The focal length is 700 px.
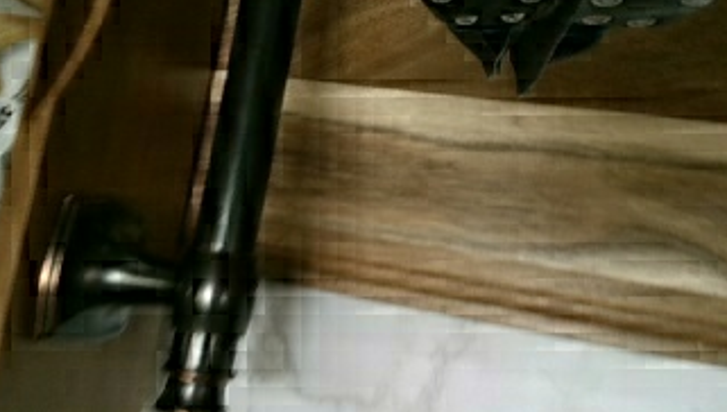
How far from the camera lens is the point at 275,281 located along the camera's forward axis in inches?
12.18

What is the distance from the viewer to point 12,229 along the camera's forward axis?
0.222m

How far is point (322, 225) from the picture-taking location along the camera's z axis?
30.1 cm

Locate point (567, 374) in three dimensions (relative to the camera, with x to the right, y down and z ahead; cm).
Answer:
(8.2, 6.8, 28.0)

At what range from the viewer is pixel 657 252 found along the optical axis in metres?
0.265

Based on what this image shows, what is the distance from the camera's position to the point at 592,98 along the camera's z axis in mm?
279

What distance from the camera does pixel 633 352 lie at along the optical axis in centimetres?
27.2

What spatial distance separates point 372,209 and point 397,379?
0.073m

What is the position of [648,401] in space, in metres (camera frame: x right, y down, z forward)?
(0.110, 0.076, 0.270)

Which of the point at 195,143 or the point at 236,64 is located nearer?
the point at 236,64

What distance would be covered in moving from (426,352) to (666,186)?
4.61 inches

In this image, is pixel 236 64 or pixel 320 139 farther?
pixel 320 139

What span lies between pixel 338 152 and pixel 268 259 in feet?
0.184

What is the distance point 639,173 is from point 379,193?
0.104 m

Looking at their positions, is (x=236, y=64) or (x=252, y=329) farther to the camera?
(x=252, y=329)

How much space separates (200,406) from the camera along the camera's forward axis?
0.760 feet

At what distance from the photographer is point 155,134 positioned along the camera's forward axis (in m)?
0.285

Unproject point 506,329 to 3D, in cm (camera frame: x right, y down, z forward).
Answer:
(5.9, 5.1, 28.8)

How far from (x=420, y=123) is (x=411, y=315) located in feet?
0.271

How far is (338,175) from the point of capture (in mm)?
302

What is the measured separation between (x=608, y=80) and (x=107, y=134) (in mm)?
194
